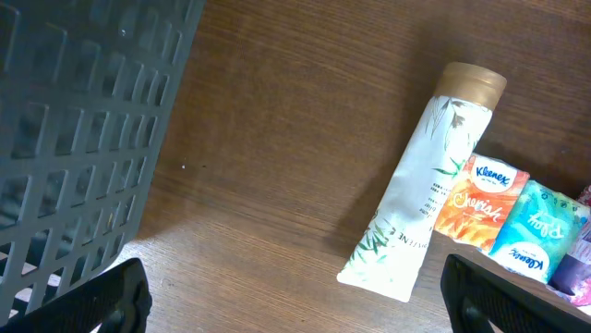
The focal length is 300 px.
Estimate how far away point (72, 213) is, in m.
0.187
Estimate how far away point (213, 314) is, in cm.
31.7
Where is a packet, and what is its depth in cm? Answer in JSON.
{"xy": [487, 190], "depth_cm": 25.4}
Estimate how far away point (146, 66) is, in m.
0.218
